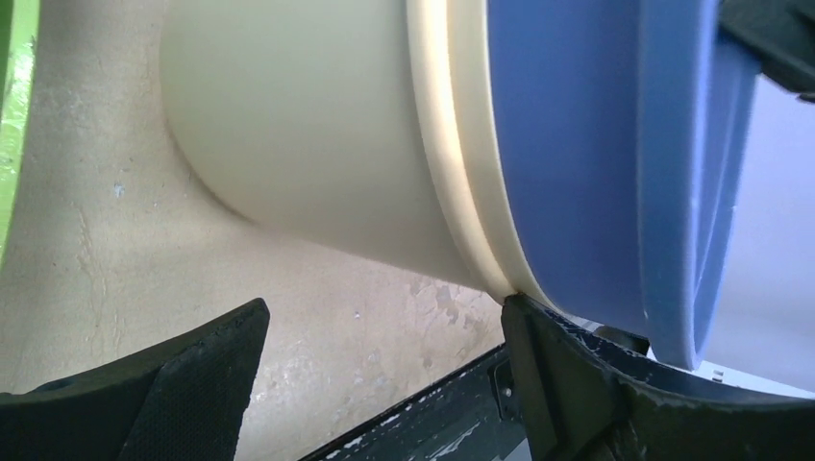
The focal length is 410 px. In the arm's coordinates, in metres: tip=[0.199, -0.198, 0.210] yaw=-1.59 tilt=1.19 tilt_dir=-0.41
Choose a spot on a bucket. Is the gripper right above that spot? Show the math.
Bucket: at (493, 143)
Spot straight below the gripper: (202, 308)
Error right in the image ≈ -0.014 m (as if seen from straight overhead; perspective puts the point's pixel right of the landing spot)
Error up in the image ≈ 0.041 m
Image right, in the arm's axes = (cos(yaw), sin(yaw)) = (cos(-1.59), sin(-1.59)) = (-0.019, -1.000)
Image up, in the arm's axes = (-sin(yaw), cos(yaw)) = (1.000, -0.019)
Move = error right × image right + error up × image up = -0.014 × (-0.019, -1.000) + 0.041 × (1.000, -0.019) = (0.041, 0.013) m
New position = tip + move = (0.199, -0.198) + (0.041, 0.013) = (0.240, -0.185) m
Length of the move = √(0.041² + 0.013²) = 0.043 m
Lined up (within 0.02 m)? 0.043 ≥ 0.02, so no
